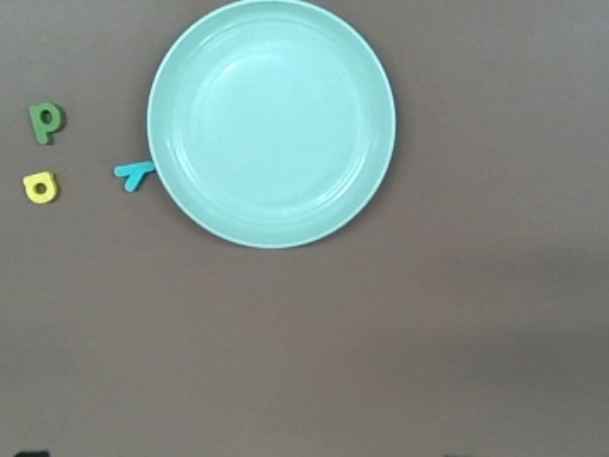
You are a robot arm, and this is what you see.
Tell me how far into the scene the spot at 243,83 sits, measured from the camera.

It's 54.0 centimeters away.

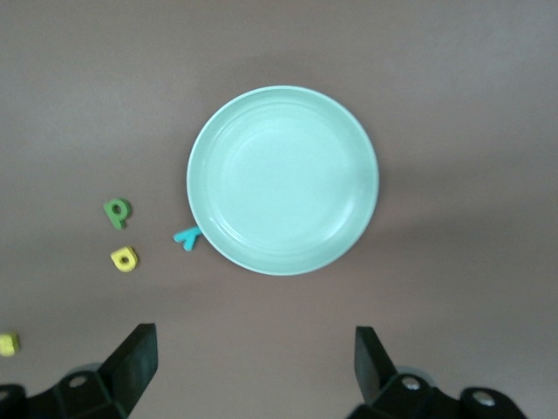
Tell me how far into the scene the spot at 535,356 sits, measured from the camera.

It's 42.4 centimeters away.

